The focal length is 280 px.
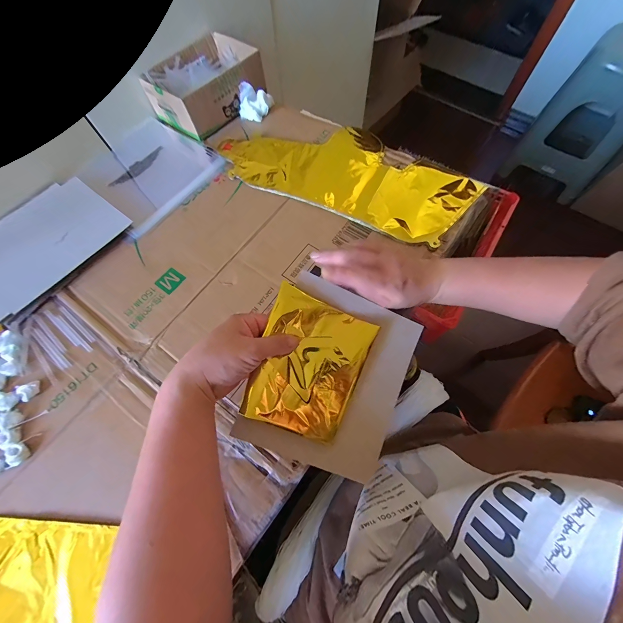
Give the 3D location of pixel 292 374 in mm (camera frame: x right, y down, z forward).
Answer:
(-21, 68, 298)

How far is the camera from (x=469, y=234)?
2.328ft

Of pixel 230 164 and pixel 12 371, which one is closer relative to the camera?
pixel 12 371

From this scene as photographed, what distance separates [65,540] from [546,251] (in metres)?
2.219

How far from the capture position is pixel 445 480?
30.6cm

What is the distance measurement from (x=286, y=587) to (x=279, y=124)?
0.759m

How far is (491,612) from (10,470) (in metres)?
0.462

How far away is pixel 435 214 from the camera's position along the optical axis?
0.420m

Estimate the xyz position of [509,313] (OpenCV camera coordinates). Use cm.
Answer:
(23.8, 0.3, 33.0)

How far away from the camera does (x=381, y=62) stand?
1325 millimetres

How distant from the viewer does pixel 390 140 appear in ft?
5.655

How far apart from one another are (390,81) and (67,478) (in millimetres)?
1891

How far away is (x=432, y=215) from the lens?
41.9 cm

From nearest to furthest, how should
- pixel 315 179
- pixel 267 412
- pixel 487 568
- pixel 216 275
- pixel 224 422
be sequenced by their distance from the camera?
pixel 487 568, pixel 267 412, pixel 224 422, pixel 216 275, pixel 315 179

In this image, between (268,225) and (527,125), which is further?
(527,125)

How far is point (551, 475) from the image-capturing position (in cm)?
19.9

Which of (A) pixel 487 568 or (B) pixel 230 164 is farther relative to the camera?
(B) pixel 230 164

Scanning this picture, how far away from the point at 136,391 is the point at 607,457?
45.0 centimetres

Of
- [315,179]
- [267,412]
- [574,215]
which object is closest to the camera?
[267,412]

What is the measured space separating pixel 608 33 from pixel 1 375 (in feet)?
7.262

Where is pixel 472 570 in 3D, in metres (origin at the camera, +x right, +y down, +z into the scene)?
(0.110, 0.177, 0.188)

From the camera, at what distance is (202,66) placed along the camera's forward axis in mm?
538

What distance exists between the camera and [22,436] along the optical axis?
0.318 meters
